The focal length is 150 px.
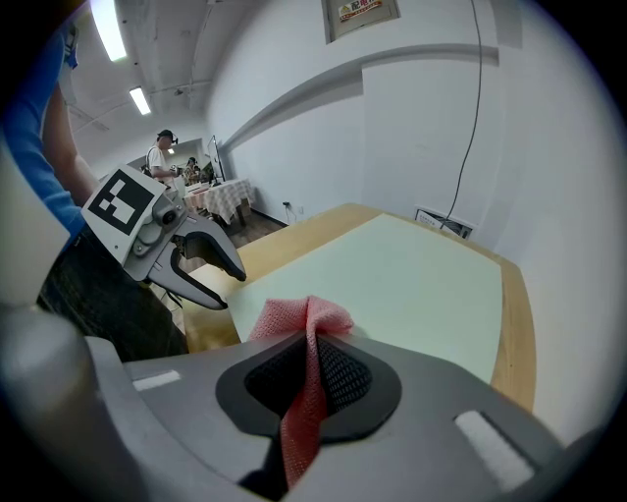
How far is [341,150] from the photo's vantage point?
944mm

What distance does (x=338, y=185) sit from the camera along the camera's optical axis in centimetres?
112.2

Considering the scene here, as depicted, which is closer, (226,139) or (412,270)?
(412,270)

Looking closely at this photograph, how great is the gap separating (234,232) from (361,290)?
245.4 centimetres

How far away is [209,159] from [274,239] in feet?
15.515

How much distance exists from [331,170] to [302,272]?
114.9 cm

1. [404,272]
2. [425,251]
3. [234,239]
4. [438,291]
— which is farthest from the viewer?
[234,239]

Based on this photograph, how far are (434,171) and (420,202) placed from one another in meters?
0.170

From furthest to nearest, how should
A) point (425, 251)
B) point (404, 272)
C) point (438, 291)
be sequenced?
point (425, 251) > point (404, 272) > point (438, 291)

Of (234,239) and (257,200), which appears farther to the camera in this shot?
(257,200)

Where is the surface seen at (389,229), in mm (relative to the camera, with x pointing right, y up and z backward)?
(135, 39, -248)

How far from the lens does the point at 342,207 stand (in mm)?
531

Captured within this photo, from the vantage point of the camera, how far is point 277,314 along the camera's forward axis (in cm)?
10.9

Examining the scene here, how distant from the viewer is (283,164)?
1503 mm

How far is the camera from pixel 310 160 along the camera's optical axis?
120.6 cm

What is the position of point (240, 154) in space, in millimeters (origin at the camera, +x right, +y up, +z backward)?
(-1264, 1691, -2184)

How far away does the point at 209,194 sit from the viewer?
5.085ft

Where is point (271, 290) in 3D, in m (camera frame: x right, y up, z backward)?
(-0.047, -0.044, -0.159)

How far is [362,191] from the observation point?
87.9cm

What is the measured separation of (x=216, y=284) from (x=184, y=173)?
4622 millimetres

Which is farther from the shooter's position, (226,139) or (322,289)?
(226,139)

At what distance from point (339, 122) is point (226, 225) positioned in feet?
7.193

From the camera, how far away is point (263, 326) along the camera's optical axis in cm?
10.7
